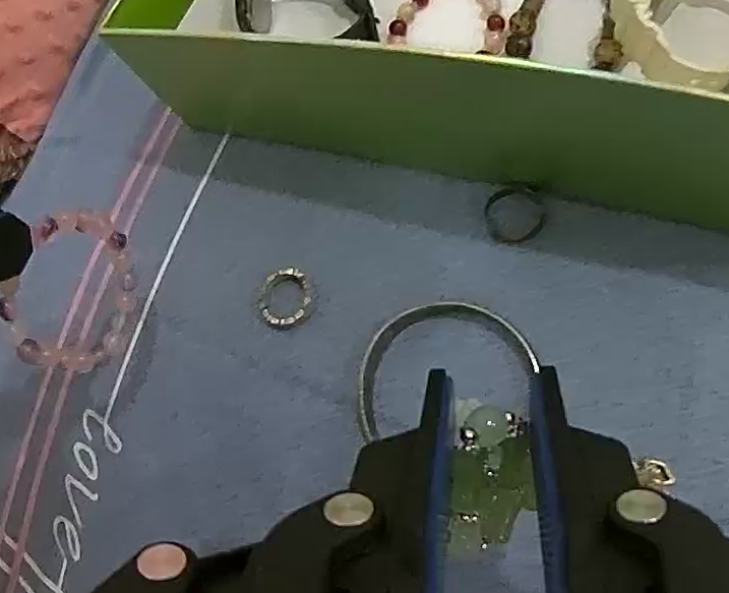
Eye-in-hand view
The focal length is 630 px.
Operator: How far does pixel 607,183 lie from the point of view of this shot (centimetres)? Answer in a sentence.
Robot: Pixel 607,183 has a depth from the camera of 18.4 cm.
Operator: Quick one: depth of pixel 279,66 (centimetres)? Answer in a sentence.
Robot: Pixel 279,66 sits 19.1 cm from the camera.
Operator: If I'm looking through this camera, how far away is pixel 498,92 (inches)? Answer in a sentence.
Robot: From the viewpoint of this photo, pixel 498,92 is 6.2 in away.
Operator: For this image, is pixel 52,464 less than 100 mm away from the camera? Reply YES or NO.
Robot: NO.
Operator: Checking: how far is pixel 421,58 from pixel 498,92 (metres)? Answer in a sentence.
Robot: A string stretched from pixel 421,58 to pixel 498,92 would measure 0.023 m.
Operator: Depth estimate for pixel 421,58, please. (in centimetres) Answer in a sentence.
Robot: Pixel 421,58 sits 15.7 cm from the camera.
